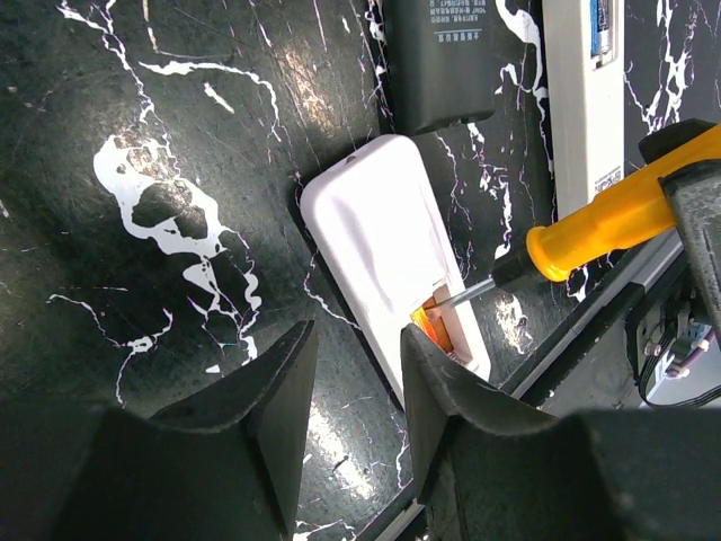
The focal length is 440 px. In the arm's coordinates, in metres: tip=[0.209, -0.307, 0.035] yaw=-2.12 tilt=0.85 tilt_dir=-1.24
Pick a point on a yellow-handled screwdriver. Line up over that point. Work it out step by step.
Yellow-handled screwdriver: pixel (603, 222)
Where the gripper would land: (319, 311)
Error right in the image: about 0.047 m
Error up in the image: about 0.040 m
Image right, in the arm's axes = (cos(yaw), sin(yaw)) = (cos(-2.12), sin(-2.12)) = (-0.522, -0.853)
Image up, in the arm's axes = (-sin(yaw), cos(yaw)) = (0.853, -0.522)
Move = error right * image right + error up * image up = 0.047 * (-0.522, -0.853) + 0.040 * (0.853, -0.522) = (0.010, -0.061) m
Target = tip + move = (0.209, -0.307) + (0.010, -0.061) = (0.219, -0.368) m
Length of the move = sqrt(0.010^2 + (-0.061)^2) = 0.062 m
Lined up before the move (within 0.02 m)? 0.062 >= 0.02, so no
